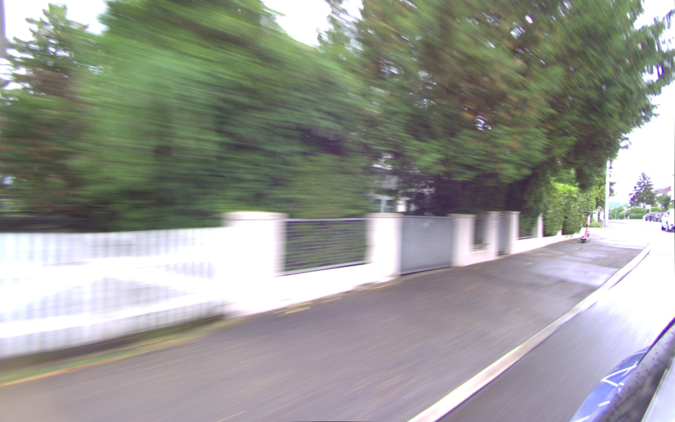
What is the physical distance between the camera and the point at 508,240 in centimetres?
1023

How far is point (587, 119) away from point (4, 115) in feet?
39.7

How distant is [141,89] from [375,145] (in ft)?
12.6

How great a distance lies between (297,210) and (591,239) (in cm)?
1508

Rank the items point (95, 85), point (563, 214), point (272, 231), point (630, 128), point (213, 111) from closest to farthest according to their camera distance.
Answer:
point (95, 85), point (213, 111), point (272, 231), point (630, 128), point (563, 214)

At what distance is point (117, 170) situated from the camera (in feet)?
18.2

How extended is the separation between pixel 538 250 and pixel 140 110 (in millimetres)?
11219

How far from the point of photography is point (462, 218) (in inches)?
317

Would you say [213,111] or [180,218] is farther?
[180,218]

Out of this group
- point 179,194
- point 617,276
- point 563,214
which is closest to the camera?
point 179,194

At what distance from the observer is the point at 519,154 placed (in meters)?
5.65

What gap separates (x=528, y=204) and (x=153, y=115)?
1040 cm

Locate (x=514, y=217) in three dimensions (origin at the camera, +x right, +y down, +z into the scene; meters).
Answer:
(5.29, 0.29, 10.19)

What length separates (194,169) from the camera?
408 centimetres

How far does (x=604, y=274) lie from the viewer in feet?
24.8

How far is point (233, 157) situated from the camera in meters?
4.37

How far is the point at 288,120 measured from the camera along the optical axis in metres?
4.53

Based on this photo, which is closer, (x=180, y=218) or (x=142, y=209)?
(x=180, y=218)

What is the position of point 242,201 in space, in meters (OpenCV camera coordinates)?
(-1.19, -0.07, 4.60)

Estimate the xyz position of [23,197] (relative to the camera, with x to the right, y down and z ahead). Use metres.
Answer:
(-6.76, -0.21, 7.61)

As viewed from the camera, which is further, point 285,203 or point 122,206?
point 122,206

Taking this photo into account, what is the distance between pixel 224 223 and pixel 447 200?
6.22 meters

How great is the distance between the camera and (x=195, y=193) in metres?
4.71
